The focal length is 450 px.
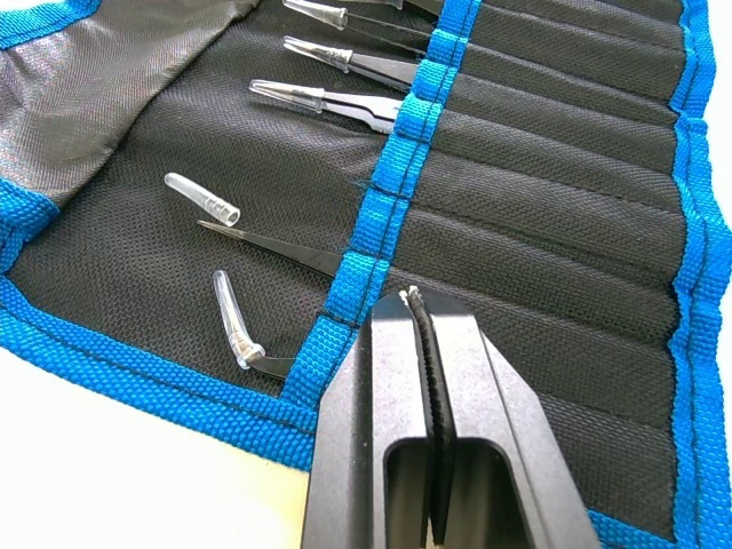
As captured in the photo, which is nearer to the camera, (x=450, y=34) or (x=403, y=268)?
(x=403, y=268)

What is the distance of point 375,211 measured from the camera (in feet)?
0.403

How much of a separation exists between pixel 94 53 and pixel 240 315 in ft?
0.375

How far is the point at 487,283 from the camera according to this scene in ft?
0.384

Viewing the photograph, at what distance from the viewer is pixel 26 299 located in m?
0.111

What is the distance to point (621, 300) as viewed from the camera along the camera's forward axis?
11.4 centimetres

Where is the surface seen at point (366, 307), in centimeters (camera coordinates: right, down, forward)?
(0.0, 0.9, 11.0)

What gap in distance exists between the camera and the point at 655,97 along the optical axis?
16.0cm

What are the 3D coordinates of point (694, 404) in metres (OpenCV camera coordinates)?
(0.077, 0.031, 0.104)

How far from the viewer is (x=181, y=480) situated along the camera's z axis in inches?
3.66

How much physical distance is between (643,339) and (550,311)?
2.4 centimetres

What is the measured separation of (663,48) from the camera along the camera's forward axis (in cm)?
16.7

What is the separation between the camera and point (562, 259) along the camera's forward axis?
0.118 meters

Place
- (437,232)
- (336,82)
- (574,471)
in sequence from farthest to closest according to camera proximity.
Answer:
(336,82) → (437,232) → (574,471)

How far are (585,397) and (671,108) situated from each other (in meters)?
0.117

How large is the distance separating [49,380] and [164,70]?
10.5 centimetres

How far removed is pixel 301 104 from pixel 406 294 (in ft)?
0.285

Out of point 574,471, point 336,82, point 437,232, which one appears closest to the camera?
point 574,471

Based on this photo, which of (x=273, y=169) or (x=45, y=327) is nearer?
(x=45, y=327)

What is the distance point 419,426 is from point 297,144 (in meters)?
0.099

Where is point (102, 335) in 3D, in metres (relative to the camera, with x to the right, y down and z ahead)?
(-0.063, 0.015, 0.106)

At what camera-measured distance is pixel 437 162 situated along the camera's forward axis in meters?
0.132
